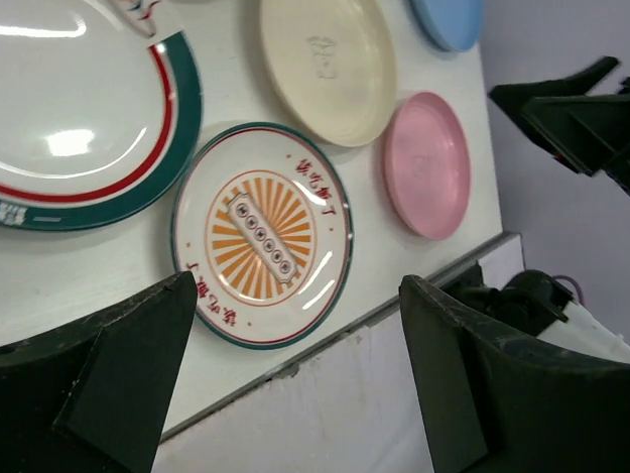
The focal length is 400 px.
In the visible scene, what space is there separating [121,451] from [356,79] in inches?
17.34

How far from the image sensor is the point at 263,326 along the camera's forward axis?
35.4 cm

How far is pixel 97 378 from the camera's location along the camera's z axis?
0.273ft

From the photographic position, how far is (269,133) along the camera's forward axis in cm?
36.0

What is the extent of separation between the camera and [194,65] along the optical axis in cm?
30.1

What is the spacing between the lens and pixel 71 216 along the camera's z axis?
24.6 centimetres

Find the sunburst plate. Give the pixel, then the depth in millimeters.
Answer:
(262, 234), 361 millimeters

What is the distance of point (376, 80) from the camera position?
18.75 inches

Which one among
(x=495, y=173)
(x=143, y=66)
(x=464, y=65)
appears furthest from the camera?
(x=495, y=173)

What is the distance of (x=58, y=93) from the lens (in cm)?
25.3

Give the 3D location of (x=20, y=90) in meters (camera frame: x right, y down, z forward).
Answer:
(-0.181, -0.090, 0.239)

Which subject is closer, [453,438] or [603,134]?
[453,438]

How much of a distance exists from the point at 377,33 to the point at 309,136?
0.559ft

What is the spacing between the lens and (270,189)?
369 mm

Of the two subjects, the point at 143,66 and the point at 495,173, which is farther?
the point at 495,173

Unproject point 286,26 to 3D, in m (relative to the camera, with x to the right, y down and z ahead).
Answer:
(-0.028, -0.205, 0.385)

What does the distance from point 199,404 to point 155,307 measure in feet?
0.791

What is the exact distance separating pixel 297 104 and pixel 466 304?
0.359 meters
